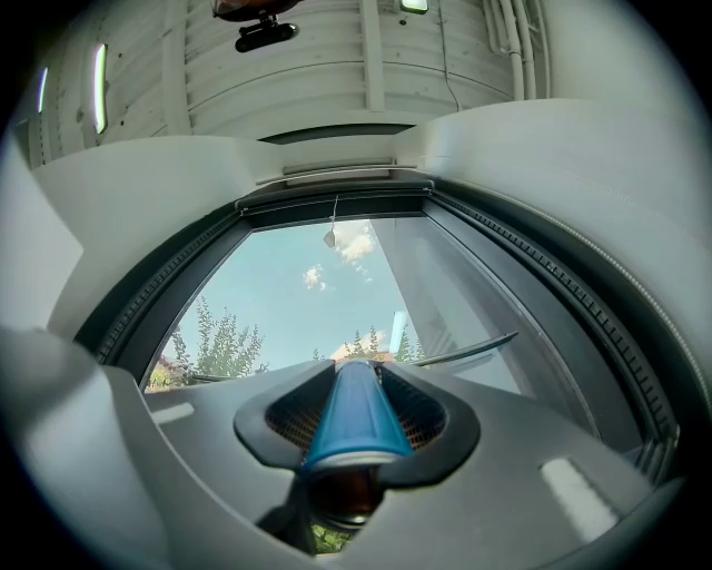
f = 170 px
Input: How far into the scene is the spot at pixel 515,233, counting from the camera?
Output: 237mm
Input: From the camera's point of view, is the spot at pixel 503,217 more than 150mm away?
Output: yep
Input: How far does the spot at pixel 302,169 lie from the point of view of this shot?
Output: 1002mm
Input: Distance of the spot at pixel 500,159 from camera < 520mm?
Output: yep
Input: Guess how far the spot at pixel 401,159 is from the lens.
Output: 907mm
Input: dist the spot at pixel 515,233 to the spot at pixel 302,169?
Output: 1221mm
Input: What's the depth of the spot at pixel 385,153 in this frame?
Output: 1019mm
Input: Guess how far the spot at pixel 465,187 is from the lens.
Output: 396mm
